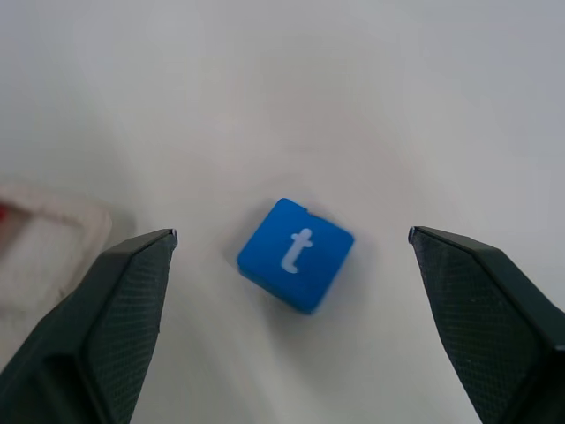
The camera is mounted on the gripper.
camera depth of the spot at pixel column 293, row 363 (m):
0.123
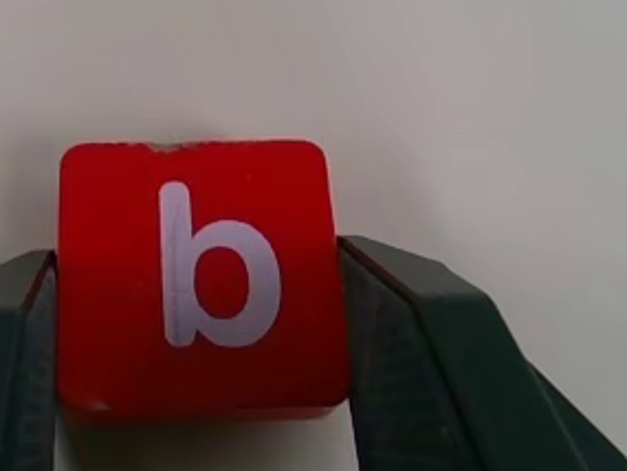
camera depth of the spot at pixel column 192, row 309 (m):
0.094
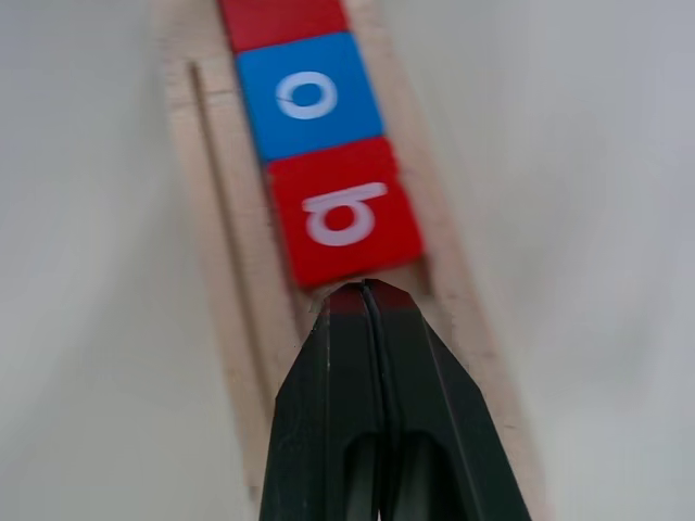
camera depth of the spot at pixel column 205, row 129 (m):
0.107
